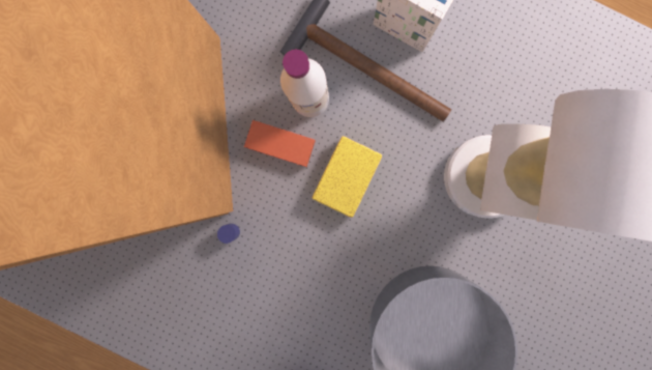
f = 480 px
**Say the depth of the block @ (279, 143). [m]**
roughly 0.757 m

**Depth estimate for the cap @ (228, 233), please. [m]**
roughly 0.753 m

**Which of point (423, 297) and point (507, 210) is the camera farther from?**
point (423, 297)

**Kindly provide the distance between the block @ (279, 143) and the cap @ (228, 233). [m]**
roughly 0.159 m

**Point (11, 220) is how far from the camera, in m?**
roughly 0.275 m

